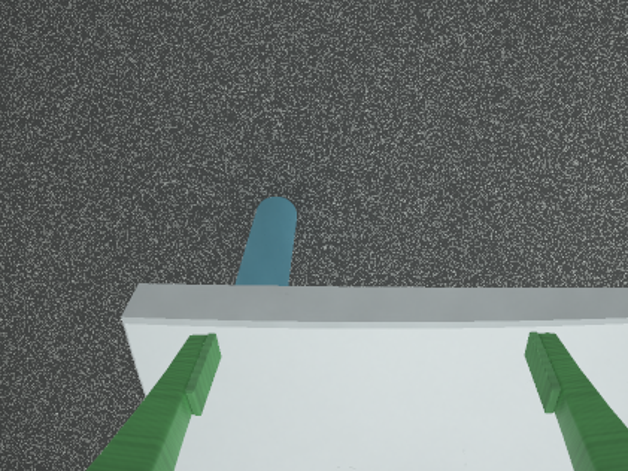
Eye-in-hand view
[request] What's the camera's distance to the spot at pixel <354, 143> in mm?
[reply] The camera is separated from the spot at pixel <354, 143> by 1002mm.
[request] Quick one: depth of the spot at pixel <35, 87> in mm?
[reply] The camera's distance to the spot at pixel <35, 87> comes out to 948mm.
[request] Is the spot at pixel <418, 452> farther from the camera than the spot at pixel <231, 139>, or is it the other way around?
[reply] Of the spot at pixel <418, 452> and the spot at pixel <231, 139>, the more distant from the viewpoint is the spot at pixel <231, 139>.
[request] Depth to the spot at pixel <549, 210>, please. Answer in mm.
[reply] The distance between the lens and the spot at pixel <549, 210> is 1054mm.
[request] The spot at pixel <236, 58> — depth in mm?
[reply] From the lens, the spot at pixel <236, 58> is about 925mm away.
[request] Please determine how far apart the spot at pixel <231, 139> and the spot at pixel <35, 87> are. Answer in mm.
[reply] The 3D distance between the spot at pixel <231, 139> and the spot at pixel <35, 87> comes to 470mm.
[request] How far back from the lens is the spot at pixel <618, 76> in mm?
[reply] The camera sees the spot at pixel <618, 76> at a depth of 893mm.
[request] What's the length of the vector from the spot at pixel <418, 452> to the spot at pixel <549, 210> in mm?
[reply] The straight-line distance between the spot at pixel <418, 452> and the spot at pixel <549, 210> is 966mm.
